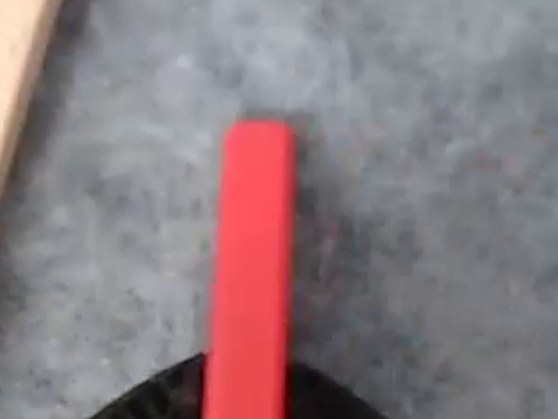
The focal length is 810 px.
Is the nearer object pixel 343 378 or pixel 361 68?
pixel 361 68

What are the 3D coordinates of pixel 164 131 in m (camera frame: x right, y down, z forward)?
(-0.015, -0.010, 0.106)

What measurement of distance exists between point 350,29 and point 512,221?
3.4 cm

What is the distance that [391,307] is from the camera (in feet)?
0.381

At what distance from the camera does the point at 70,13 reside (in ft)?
0.329

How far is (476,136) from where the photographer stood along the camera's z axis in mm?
105

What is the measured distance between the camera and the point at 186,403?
0.359 ft

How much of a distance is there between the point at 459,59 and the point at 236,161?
0.030 metres

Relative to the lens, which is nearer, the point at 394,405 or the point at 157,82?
the point at 157,82

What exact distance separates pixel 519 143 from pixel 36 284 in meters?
0.069

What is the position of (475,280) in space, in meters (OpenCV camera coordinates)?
(0.028, 0.010, 0.114)

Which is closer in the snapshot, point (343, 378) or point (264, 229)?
point (264, 229)

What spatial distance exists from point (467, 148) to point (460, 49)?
1.3 centimetres

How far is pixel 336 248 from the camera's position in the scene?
0.113 m

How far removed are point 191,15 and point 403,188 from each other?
0.116 ft

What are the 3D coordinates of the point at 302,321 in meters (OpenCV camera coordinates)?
(0.003, 0.016, 0.118)

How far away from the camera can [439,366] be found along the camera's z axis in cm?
12.0

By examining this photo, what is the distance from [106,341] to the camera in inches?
4.70

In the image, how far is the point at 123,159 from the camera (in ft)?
0.354

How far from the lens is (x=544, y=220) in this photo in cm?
10.9
